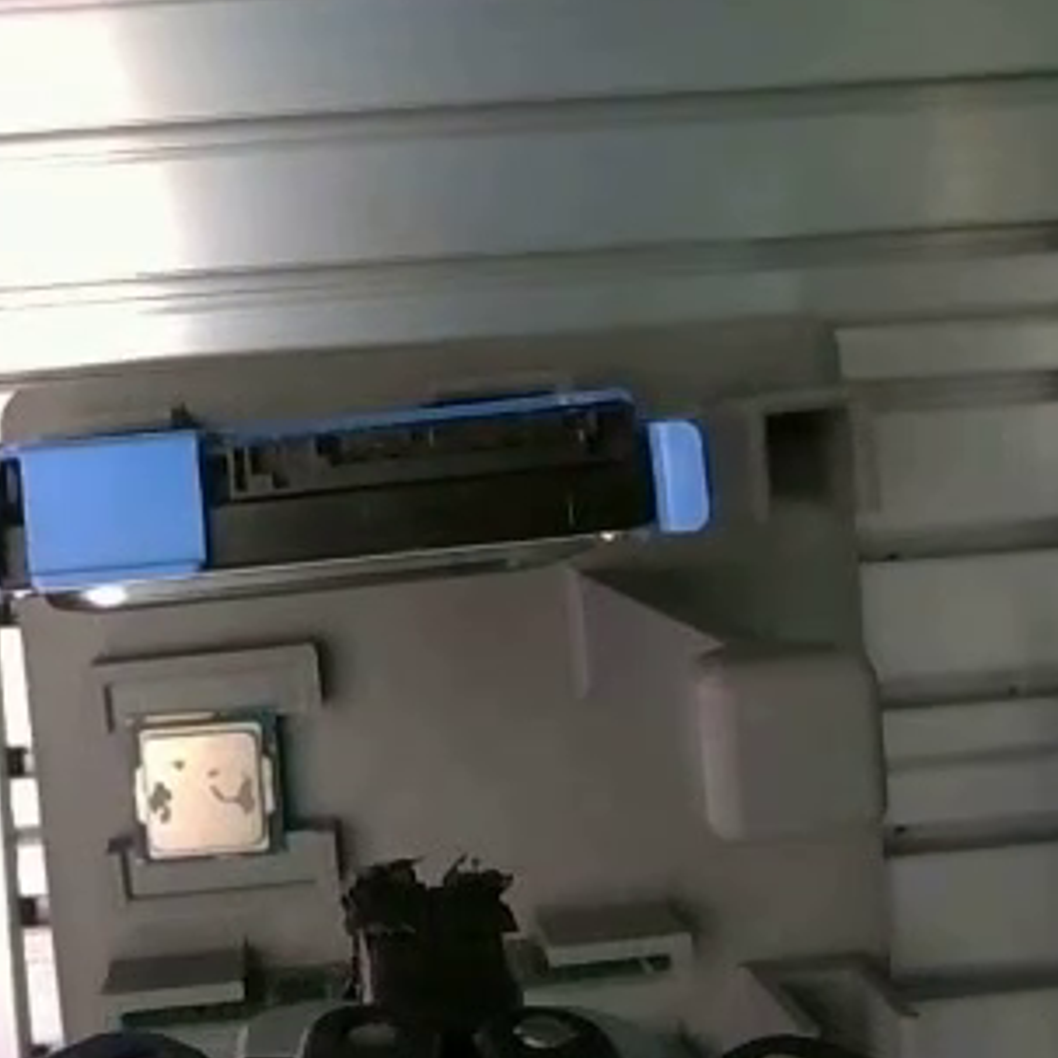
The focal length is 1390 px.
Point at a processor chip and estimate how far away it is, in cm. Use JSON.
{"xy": [204, 794], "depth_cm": 33.9}
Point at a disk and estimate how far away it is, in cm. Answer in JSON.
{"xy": [333, 497], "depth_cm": 20.5}
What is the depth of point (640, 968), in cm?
33.3
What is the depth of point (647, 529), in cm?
20.5
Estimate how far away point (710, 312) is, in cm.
36.0
